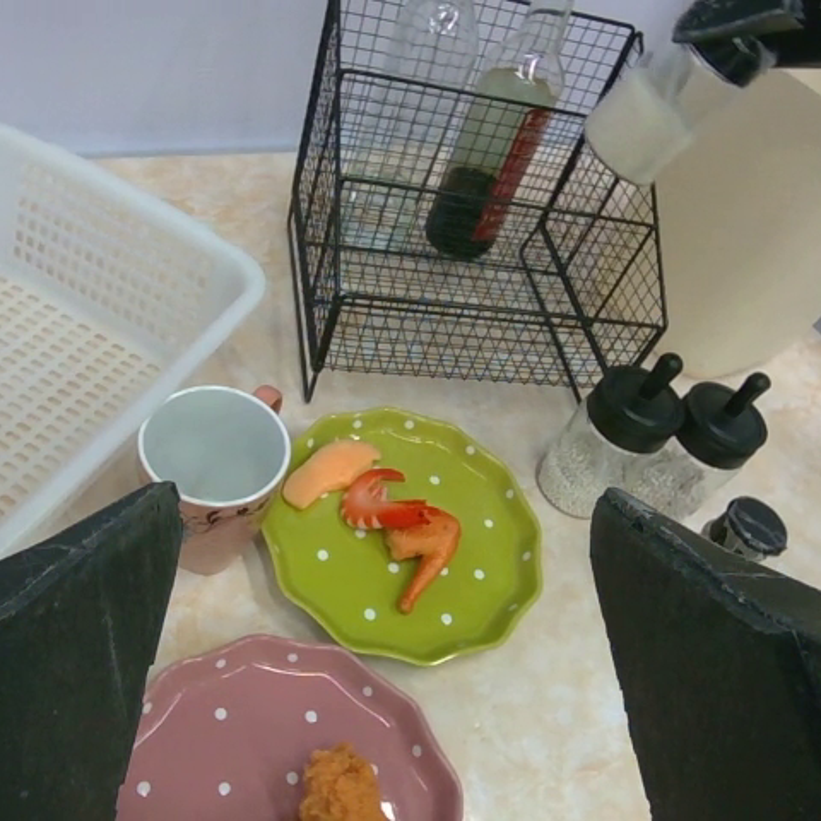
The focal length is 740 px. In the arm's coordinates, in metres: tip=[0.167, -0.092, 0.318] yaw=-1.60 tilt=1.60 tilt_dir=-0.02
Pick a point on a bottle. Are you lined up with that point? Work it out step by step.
Bottle: at (652, 117)
Going straight down, the gripper lands: below the image
Offset right in the image ≈ 0.186 m
Offset up in the image ≈ 0.356 m
Image right, in the arm's axes = (cos(yaw), sin(yaw)) = (cos(-1.60), sin(-1.60)) = (-0.029, -1.000)
Image up, in the arm's axes = (-sin(yaw), cos(yaw)) = (1.000, -0.029)
Move = offset right × image right + offset up × image up = 0.186 × (-0.029, -1.000) + 0.356 × (1.000, -0.029) = (0.351, -0.196) m
Target = tip + move = (0.167, -0.092) + (0.351, -0.196) = (0.518, -0.288) m
Distance to move = √(0.351² + (-0.196)²) = 0.402 m
Lined up (within 0.02 m)? 0.402 ≥ 0.02, so no
